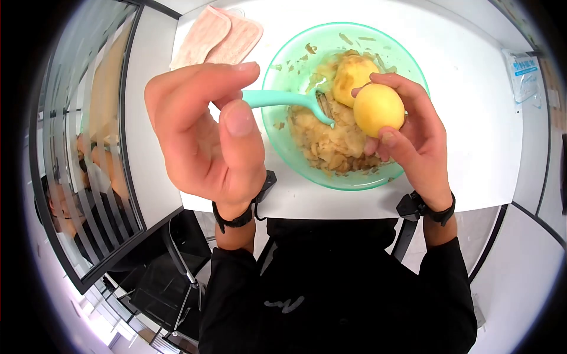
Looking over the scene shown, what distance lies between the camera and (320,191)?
1.051ft

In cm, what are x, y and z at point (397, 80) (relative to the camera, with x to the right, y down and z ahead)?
(8.8, -8.4, 12.6)

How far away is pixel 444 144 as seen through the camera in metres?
0.140

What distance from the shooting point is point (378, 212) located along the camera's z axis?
1.059ft

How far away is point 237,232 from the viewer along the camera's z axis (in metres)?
0.299

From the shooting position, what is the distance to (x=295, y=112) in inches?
10.89

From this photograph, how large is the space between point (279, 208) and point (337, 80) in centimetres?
24.5

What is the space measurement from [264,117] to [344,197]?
0.195 m

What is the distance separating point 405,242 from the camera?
0.424 metres

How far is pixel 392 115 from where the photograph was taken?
13.4cm

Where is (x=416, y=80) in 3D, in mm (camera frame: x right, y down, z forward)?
(165, -133, 186)

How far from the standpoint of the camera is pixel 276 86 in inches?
8.74

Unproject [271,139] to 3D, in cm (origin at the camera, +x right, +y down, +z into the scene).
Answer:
(-3.4, -4.6, 22.7)

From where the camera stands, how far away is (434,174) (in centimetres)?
14.6

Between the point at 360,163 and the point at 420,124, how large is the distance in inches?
4.41
